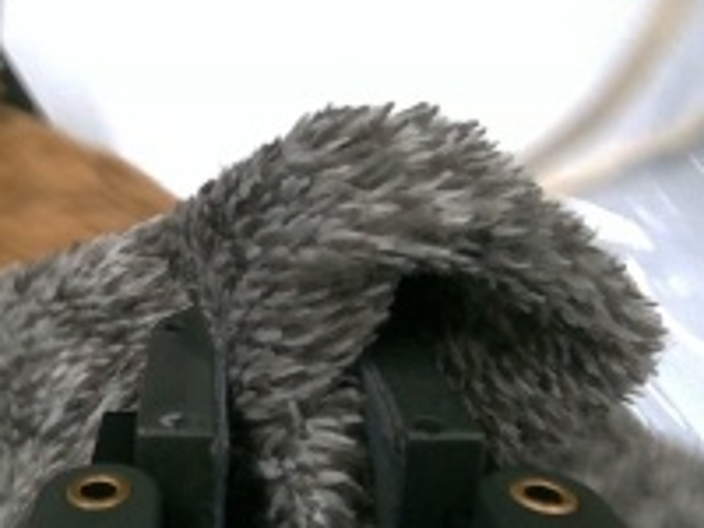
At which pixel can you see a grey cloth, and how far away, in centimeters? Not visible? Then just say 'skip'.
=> (438, 244), 8.5 cm
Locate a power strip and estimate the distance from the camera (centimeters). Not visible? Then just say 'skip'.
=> skip
